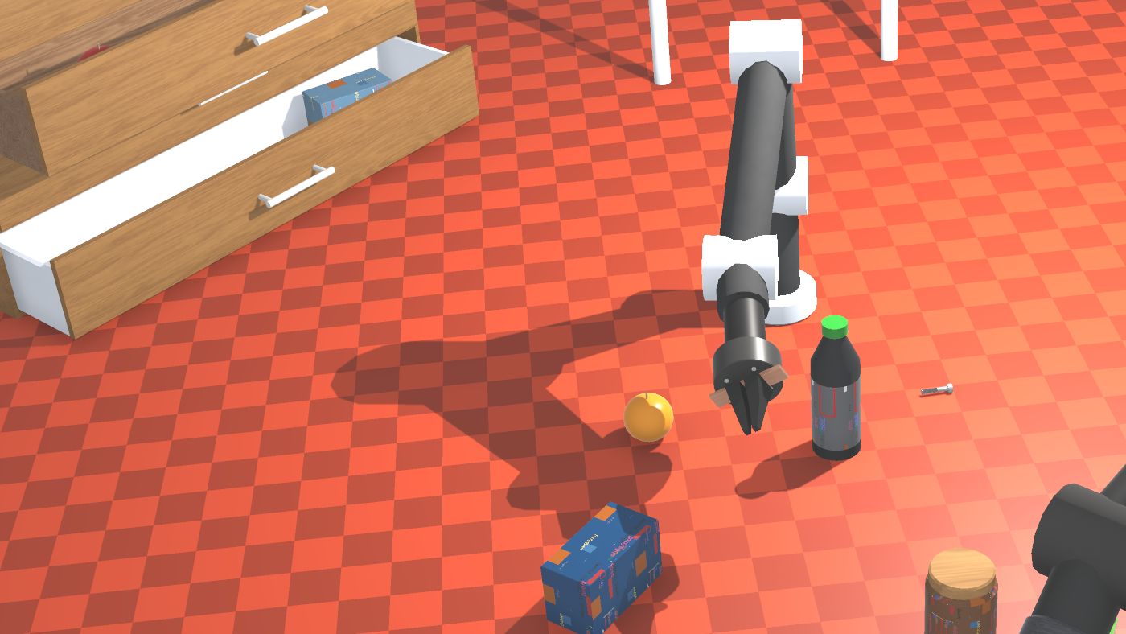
- Find the depth of the jar seen at (x=960, y=594). Give it in cm. Round it. Don't use digits.
- One hundred eighty-two centimetres.
- Is the box seen at (x=602, y=570) nearer the camera than the bolt seen at (x=946, y=388), or is it the reverse?
- The box.
- So is the bottle seen at (x=836, y=393) further from the camera than 110 centimetres, would you say?
- Yes.
- How much farther into the scene does the surface at (x=519, y=252) lie than the surface at (x=604, y=516), in cm? Round it. Don't use digits.
- Sixty-five centimetres.
- please estimate depth for the surface at (x=408, y=379)
Give it in cm. Round it. Don't use digits.
- Two hundred forty-four centimetres.
